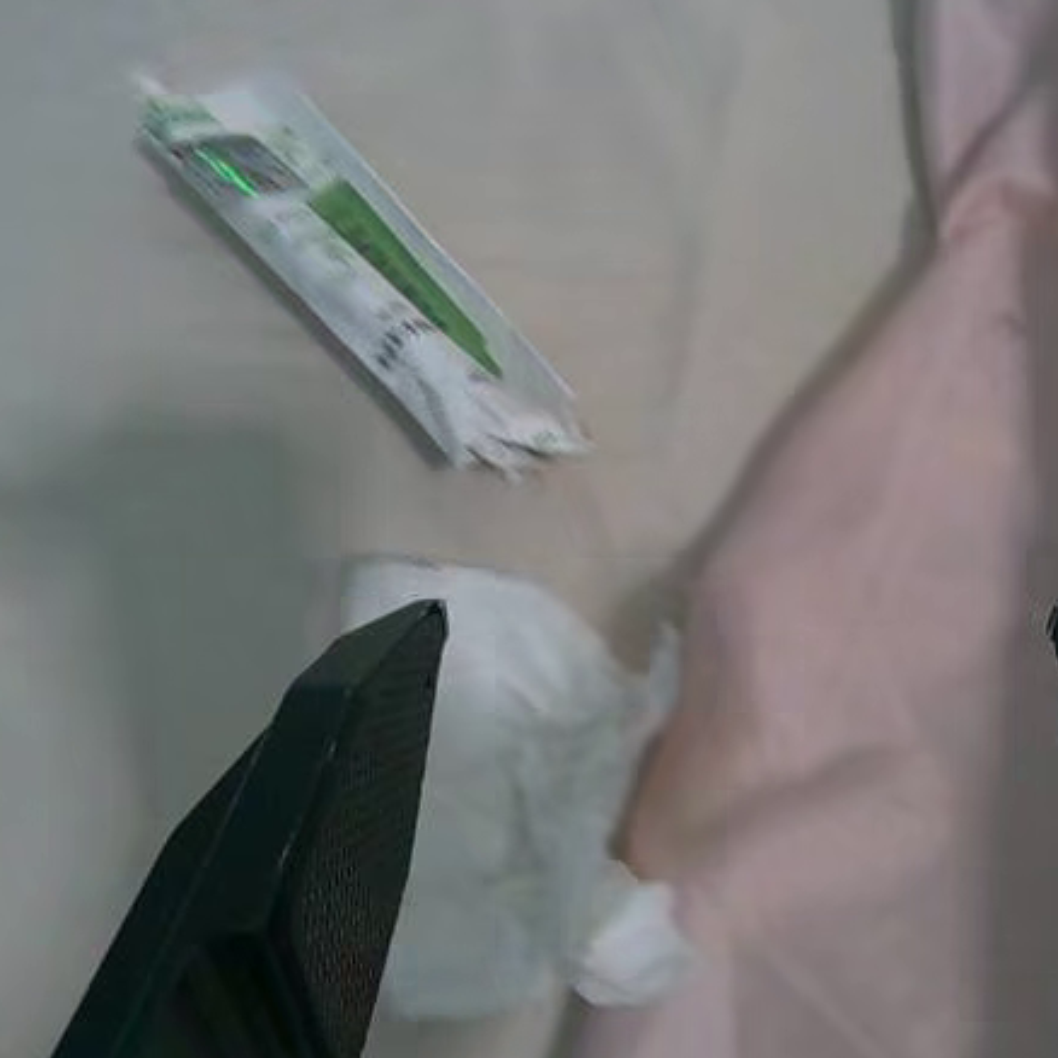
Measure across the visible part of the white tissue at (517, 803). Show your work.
Real size ≈ 7.6 cm
Opposite edges: (508, 578), (525, 998)
Size in the image = sqrt((525 - 508)^2 + (998 - 578)^2) = 420 px
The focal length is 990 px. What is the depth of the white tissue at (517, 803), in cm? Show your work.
Depth = focal length * real size / size in the image = 990 * 7.6 / 420 = 17.9 cm
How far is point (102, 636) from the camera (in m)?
0.19
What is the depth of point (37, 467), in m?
0.20
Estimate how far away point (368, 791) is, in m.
0.08
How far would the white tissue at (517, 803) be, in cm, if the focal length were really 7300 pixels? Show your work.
Depth = focal length * real size / size in the image = 7300 * 7.6 / 420 = 132.1 cm
